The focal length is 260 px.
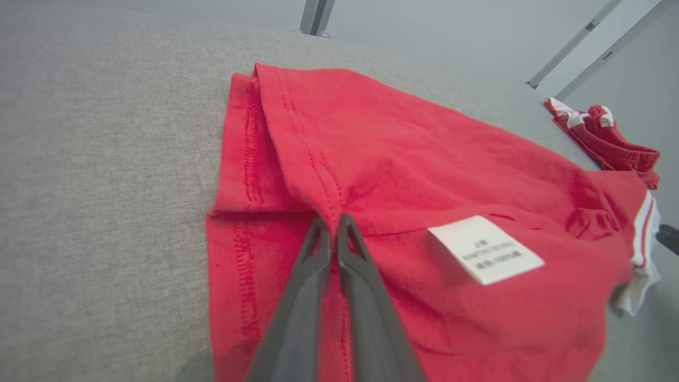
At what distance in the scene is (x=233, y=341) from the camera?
0.307 feet

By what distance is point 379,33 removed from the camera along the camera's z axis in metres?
0.63

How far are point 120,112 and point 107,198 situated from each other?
5.5cm

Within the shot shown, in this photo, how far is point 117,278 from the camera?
93 millimetres

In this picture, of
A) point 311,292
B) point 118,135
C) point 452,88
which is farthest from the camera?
point 452,88

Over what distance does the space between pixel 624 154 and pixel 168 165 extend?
0.52m

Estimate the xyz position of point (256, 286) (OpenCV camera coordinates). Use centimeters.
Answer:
(-3.4, 3.4, 10.5)

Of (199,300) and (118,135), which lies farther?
(118,135)

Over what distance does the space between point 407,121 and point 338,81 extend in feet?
0.18

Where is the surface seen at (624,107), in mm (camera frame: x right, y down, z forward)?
(938, -315, 803)

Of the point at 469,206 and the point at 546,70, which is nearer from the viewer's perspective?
the point at 469,206

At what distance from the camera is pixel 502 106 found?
341mm

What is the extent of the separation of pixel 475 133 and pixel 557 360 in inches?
5.81

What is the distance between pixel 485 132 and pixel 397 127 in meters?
0.08

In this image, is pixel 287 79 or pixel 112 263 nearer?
pixel 112 263

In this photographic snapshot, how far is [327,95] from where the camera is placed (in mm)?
166

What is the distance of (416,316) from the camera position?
0.359 feet

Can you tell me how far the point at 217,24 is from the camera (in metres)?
0.23

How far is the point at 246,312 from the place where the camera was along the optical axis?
100 mm

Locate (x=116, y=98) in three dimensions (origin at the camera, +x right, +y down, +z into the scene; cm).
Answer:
(-12.2, -5.7, 13.7)

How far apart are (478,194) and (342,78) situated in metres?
0.12

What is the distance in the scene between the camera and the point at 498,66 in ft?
2.94

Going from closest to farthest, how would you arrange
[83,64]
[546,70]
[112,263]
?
[112,263] → [83,64] → [546,70]
